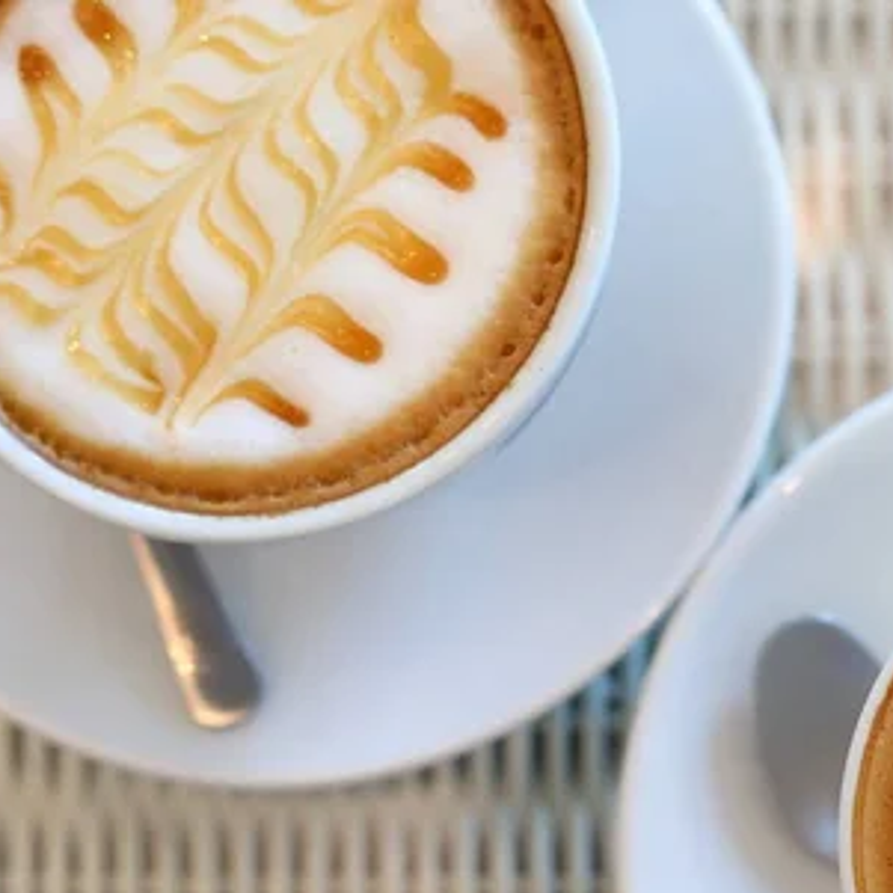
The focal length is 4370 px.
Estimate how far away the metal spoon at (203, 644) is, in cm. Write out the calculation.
Edge pixels: (167, 541), (235, 727)
Actual span parallel to the image plane ≈ 2.9 cm
Span in the image = sqrt((235 - 167)^2 + (727 - 541)^2) = 198 px
Depth = focal length * actual span / span in the image = 4370 * 2.9 / 198 = 64.0 cm
